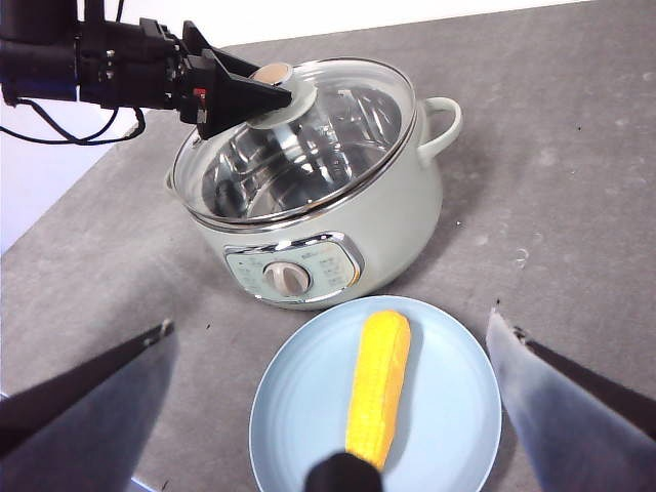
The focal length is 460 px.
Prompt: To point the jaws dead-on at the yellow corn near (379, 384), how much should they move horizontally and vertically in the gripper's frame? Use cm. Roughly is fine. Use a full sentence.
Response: The gripper should go 3 cm to the right and 15 cm down.

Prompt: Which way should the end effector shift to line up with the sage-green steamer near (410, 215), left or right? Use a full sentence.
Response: Horizontally, the sage-green steamer near (410, 215) is offset from the gripper to the right.

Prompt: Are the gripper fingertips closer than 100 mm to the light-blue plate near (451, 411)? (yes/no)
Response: no

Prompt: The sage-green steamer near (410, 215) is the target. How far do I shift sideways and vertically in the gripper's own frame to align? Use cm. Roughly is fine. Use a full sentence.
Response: Move the gripper 7 cm to the right and 5 cm down.

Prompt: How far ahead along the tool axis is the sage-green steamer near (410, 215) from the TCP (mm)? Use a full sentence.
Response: Along where the gripper points, the separation between its tips and the sage-green steamer near (410, 215) is 270 mm.

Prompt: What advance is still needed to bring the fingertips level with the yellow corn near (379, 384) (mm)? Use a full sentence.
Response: Measured along the approach axis, the fingertips are short of the yellow corn near (379, 384) by 174 mm.

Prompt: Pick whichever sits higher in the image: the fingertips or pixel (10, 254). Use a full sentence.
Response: Pixel (10, 254) is higher in the image.

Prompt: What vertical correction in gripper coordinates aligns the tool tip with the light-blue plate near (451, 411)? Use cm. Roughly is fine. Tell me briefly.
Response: Move the gripper 17 cm down.

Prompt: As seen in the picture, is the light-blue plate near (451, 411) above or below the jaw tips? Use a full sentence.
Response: In the picture, the light-blue plate near (451, 411) is below the jaw tips.

